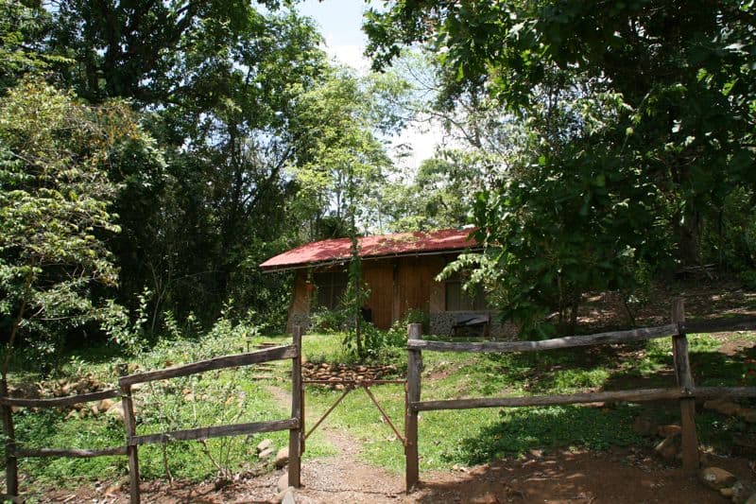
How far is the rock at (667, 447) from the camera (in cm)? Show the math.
Edge pixels: (669, 435), (669, 461)
Physical size ≈ 25.9 cm
Size in the image = 461 - 435 = 26 px
Focal length ≈ 550 px
Distance from the camera = focal length · physical size / size in the image = 550 · 25.9 / 26 = 547.9 cm
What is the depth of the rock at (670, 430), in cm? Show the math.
Edge pixels: (657, 432), (681, 429)
Physical size ≈ 25.5 cm
Size in the image = √((681 - 657)² + (432 - 429)²) = 24 px
Distance from the camera = focal length · physical size / size in the image = 550 · 25.5 / 24 = 584.4 cm
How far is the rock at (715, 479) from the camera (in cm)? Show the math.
Edge pixels: (701, 470), (734, 483)
Physical size ≈ 29.8 cm
Size in the image = √((734 - 701)² + (483 - 470)²) = 35 px
Distance from the camera = focal length · physical size / size in the image = 550 · 29.8 / 35 = 468.3 cm
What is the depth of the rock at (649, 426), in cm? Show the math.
Edge pixels: (631, 426), (662, 427)
Physical size ≈ 34.2 cm
Size in the image = √((662 - 631)² + (427 - 426)²) = 31 px
Distance from the camera = focal length · physical size / size in the image = 550 · 34.2 / 31 = 606.8 cm
